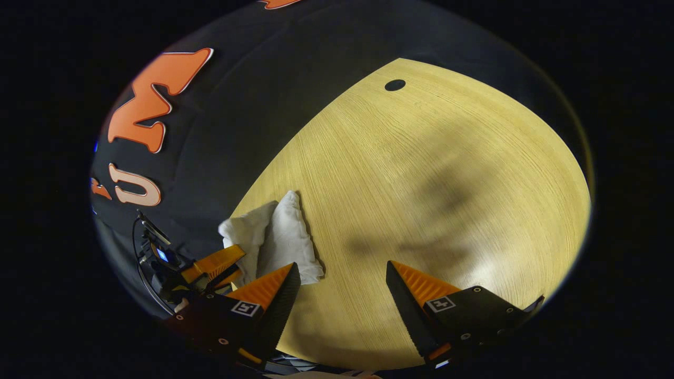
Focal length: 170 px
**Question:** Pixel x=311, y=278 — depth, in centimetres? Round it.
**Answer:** 25cm

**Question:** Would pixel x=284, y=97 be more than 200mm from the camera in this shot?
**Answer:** yes

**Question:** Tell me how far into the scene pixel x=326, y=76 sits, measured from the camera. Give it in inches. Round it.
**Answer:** 14in

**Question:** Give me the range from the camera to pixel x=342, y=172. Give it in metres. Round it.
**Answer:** 0.32m

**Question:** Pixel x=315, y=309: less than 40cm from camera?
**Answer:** yes

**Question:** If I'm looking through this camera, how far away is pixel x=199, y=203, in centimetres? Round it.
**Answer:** 56cm

